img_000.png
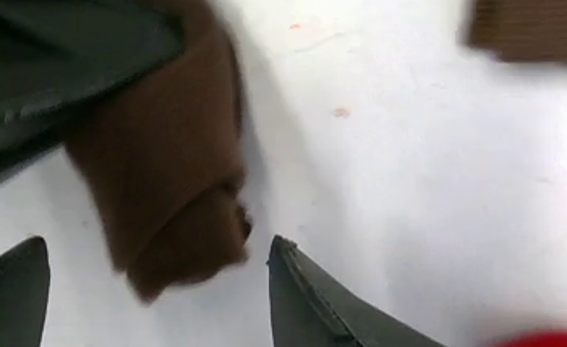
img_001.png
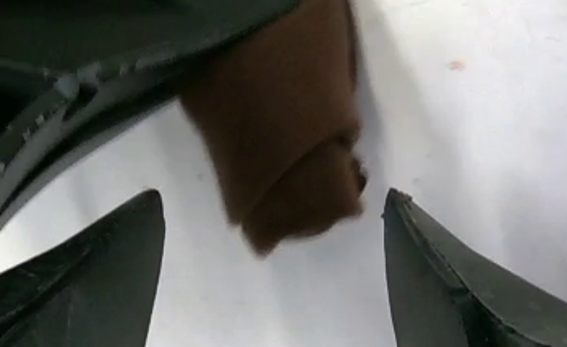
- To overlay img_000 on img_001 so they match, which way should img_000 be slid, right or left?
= right
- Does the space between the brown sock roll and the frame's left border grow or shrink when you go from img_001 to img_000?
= shrink
